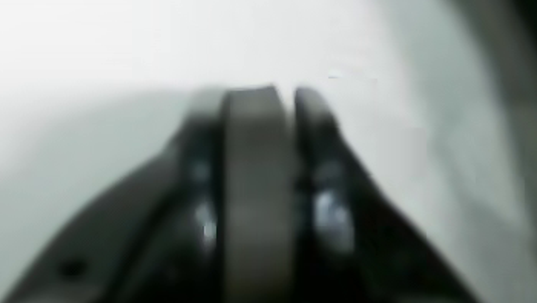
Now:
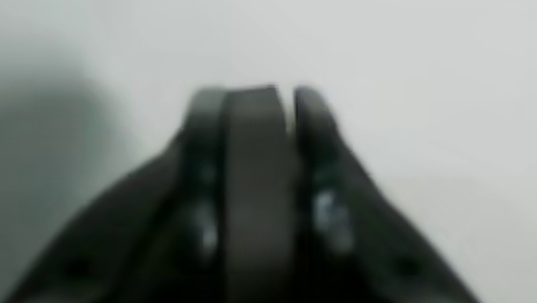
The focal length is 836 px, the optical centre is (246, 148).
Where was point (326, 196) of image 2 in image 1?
on the gripper
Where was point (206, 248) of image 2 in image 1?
on the gripper
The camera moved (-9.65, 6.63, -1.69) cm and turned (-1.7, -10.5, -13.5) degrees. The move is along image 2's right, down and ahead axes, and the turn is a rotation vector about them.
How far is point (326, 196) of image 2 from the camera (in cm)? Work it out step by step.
Match in image 1: it moves with the camera, so can't triangulate
Depth by eye ~ 9.4 cm
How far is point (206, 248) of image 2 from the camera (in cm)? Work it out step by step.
Match in image 1: it moves with the camera, so can't triangulate
Depth by eye ~ 9.3 cm
